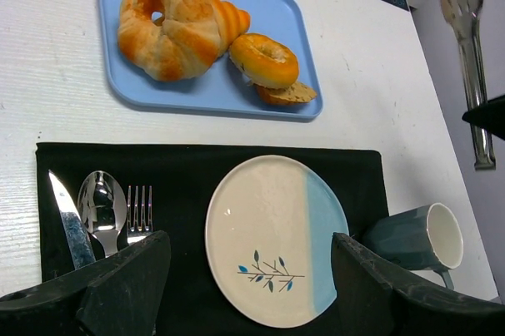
the brown slice at (298, 93) horizontal offset from tool tip (millimeters; count left as positive) ... -57
the bread at (178, 47) depth along approach from the jaw tips (millimeters) ... 260
depth of the brown slice at (298, 93) (millimeters) ... 461
the blue tray at (219, 91) ahead of fingertips along the approach axis (millimeters) ... 297
gripper lateral delta to the blue tray at (219, 91) (millimeters; count left as positive) ... 50
the bread at (178, 47) lateral displacement from the gripper axis (millimeters; positive means left) ... 82
